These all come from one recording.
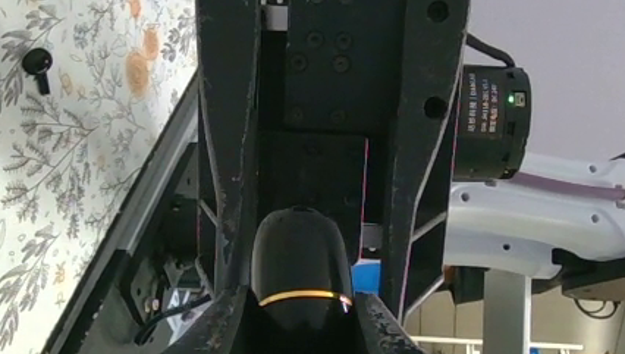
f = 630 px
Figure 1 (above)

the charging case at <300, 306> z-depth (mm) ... 126
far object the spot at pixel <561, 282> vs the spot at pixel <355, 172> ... spot at pixel <561, 282>
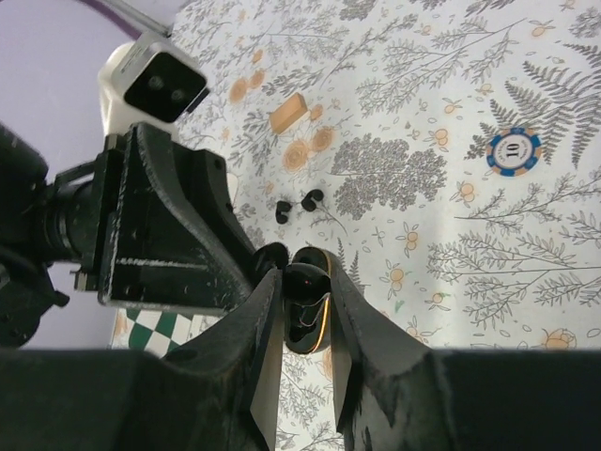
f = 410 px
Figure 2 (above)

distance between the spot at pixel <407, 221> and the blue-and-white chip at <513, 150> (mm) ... 103
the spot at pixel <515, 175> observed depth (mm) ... 310
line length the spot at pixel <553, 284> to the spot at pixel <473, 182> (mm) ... 100
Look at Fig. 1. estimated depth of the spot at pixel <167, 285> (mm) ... 558
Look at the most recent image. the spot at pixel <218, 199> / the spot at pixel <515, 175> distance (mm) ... 226
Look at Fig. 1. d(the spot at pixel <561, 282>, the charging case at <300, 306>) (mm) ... 423
